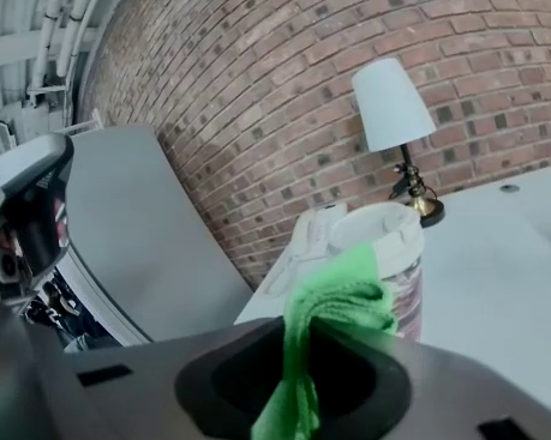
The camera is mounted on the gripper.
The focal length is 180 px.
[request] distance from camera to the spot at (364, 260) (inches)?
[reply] 4.2
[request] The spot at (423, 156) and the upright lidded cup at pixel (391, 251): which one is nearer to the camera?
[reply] upright lidded cup at pixel (391, 251)
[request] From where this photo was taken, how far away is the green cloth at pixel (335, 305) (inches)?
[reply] 3.8
